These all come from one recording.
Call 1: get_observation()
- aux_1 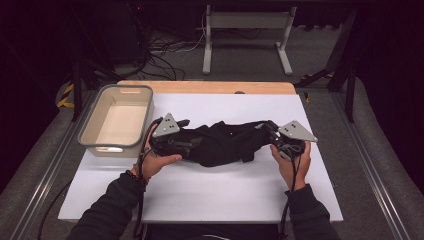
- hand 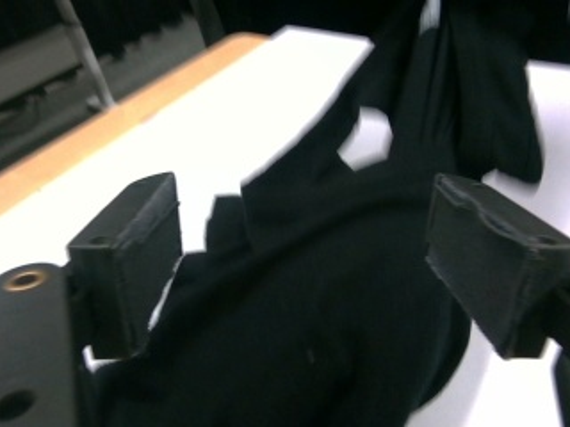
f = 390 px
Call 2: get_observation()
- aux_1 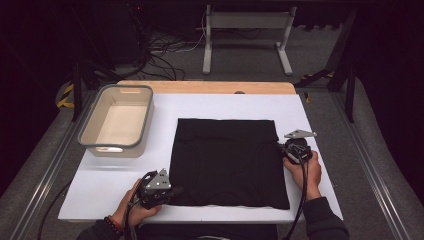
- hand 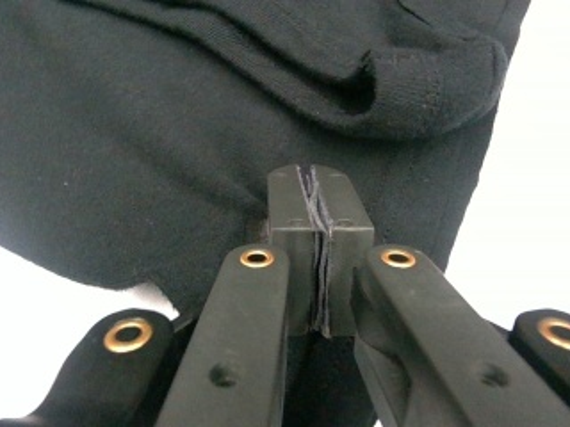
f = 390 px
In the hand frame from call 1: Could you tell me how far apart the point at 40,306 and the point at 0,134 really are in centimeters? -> approximately 209.1 cm
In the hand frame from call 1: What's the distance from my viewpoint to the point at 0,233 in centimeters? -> approximately 30.4 cm
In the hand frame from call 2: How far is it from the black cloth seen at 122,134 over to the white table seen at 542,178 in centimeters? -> approximately 13.8 cm
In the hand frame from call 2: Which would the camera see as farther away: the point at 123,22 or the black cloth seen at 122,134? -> the point at 123,22
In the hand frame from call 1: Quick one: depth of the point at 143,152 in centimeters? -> approximately 36.9 cm
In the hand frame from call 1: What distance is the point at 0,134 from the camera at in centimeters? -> approximately 170.5 cm
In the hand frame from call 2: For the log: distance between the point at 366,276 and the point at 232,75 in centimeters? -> approximately 9.2 cm
